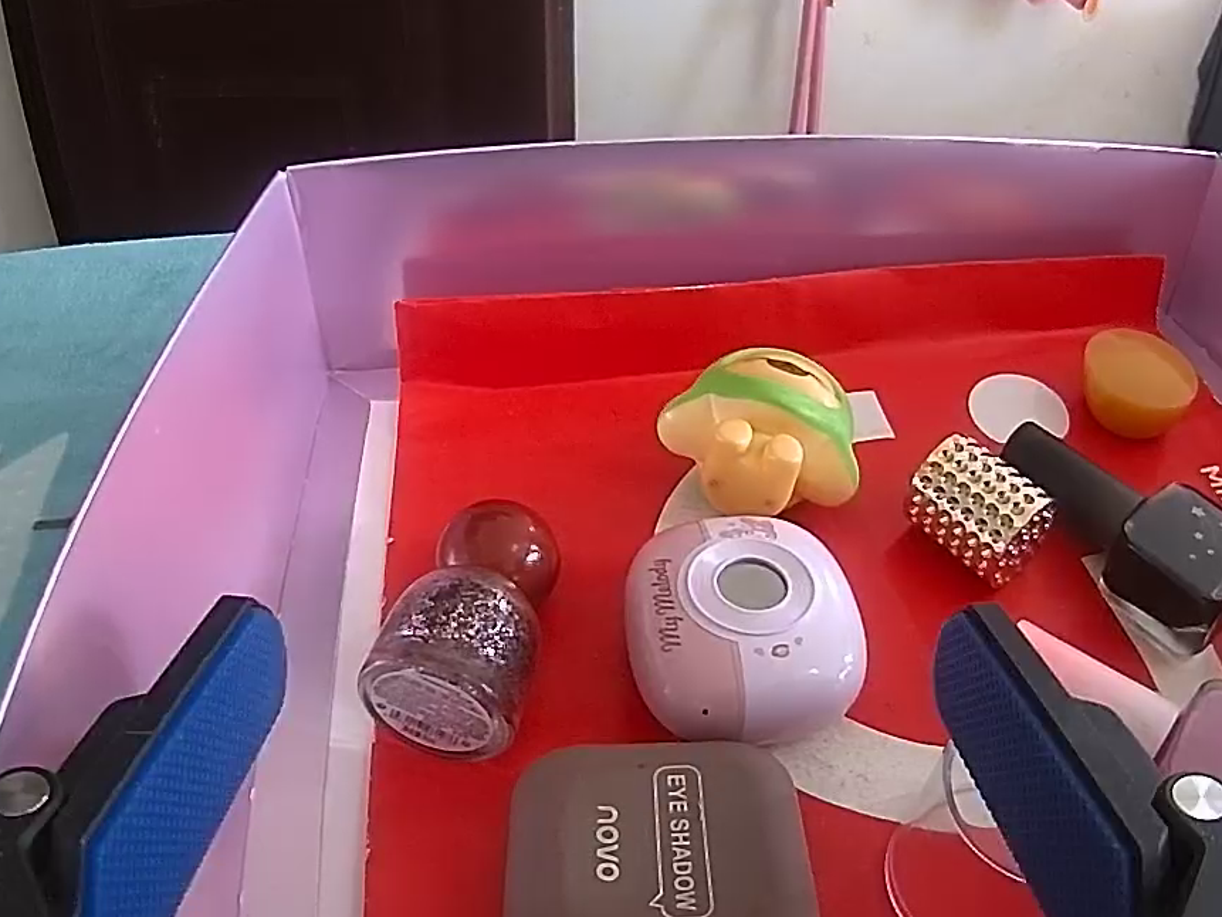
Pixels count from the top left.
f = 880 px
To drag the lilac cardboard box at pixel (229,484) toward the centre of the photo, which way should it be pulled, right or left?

right

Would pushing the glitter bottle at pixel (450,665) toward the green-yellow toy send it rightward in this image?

yes

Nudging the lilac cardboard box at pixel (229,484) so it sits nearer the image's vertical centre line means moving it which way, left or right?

right

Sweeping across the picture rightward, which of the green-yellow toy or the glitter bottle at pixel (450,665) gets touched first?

the glitter bottle

